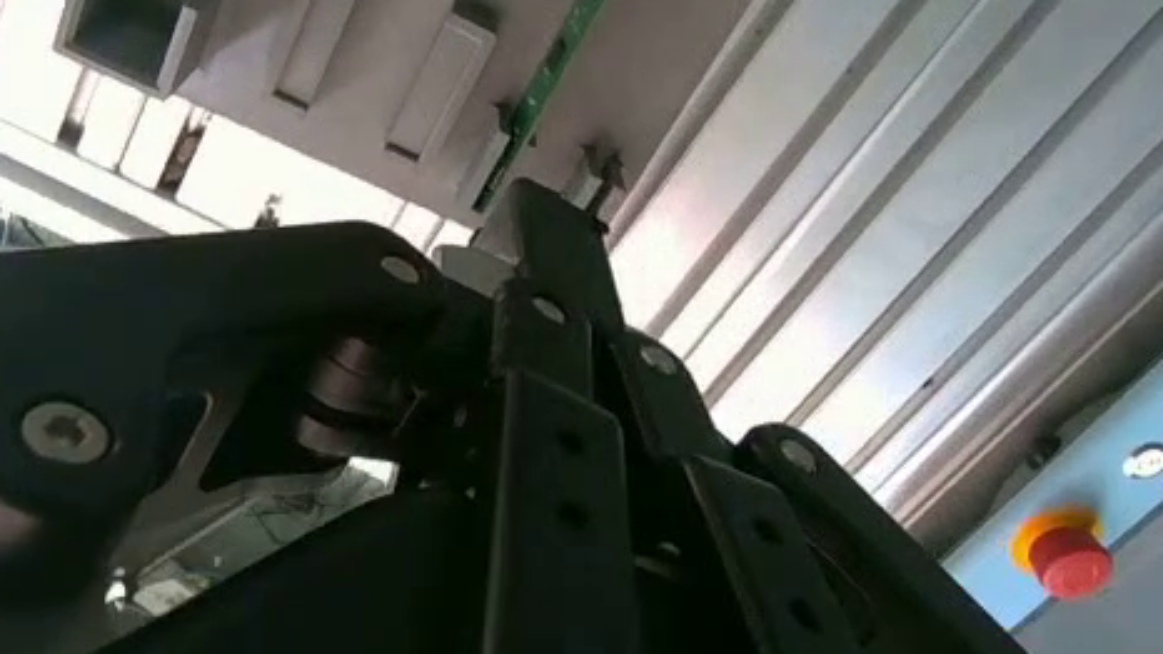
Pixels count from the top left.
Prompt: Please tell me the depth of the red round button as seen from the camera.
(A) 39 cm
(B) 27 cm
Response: (A)

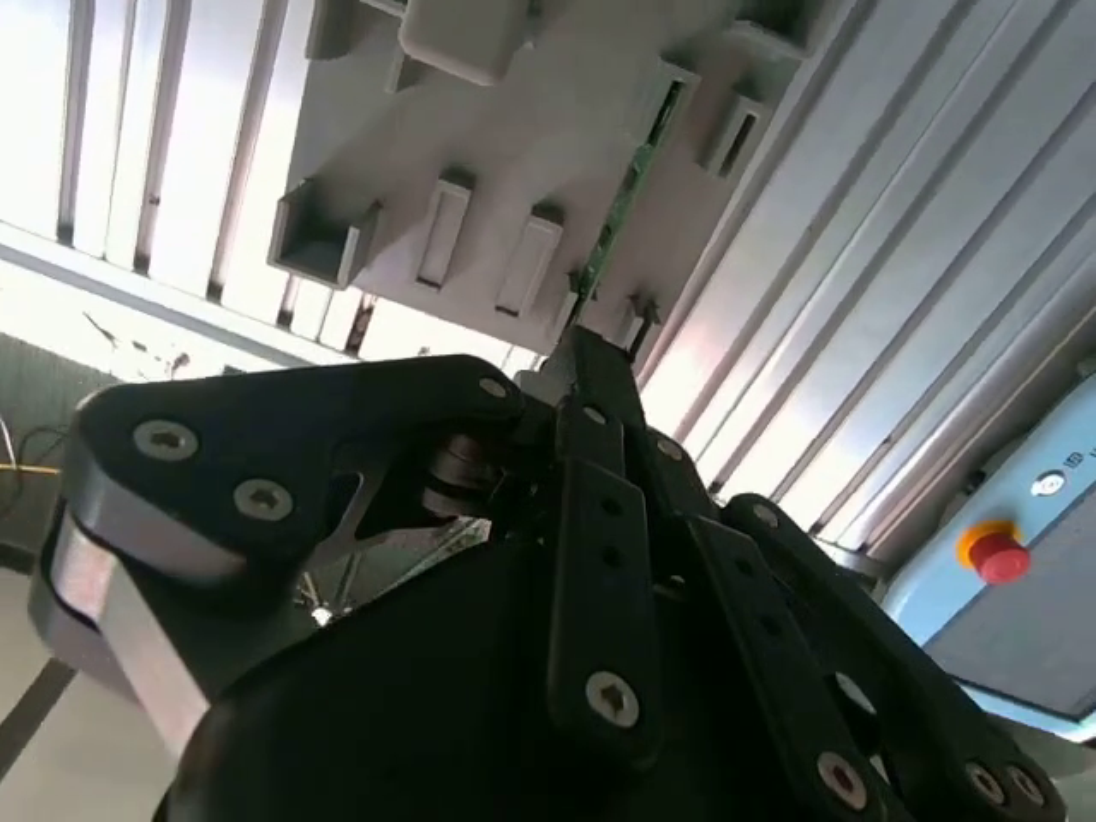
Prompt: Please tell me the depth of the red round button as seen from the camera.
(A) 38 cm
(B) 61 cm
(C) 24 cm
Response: (A)

